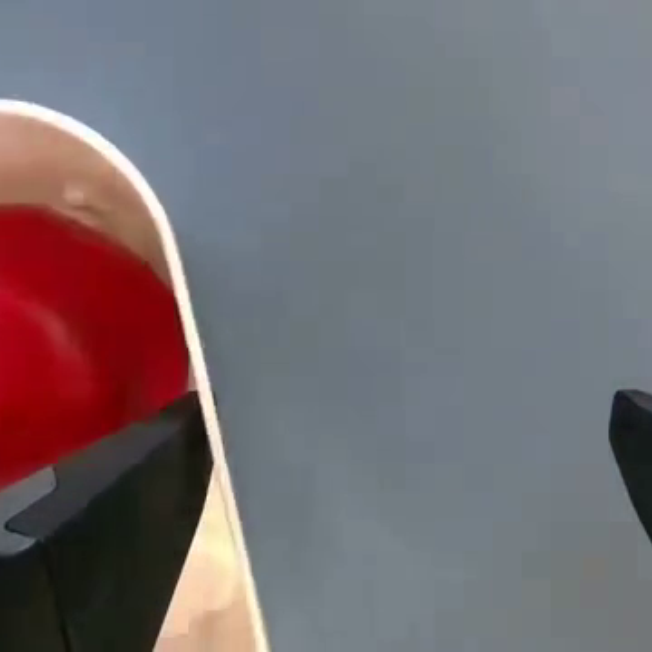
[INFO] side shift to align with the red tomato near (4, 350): left: 8 centimeters
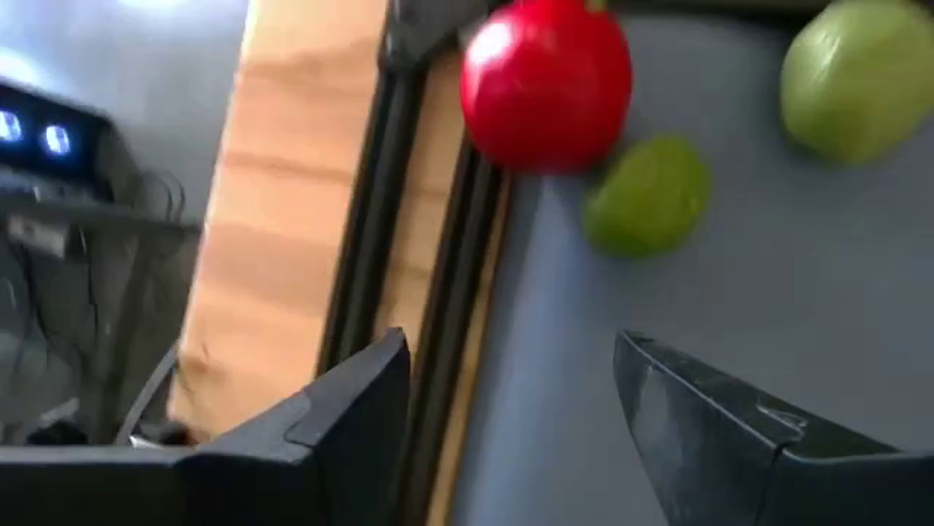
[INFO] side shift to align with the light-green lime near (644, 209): right: 5 centimeters
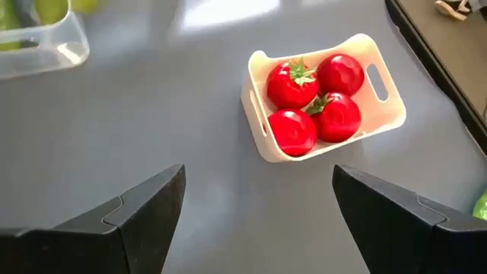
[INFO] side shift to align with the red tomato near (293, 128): right: 5 centimeters
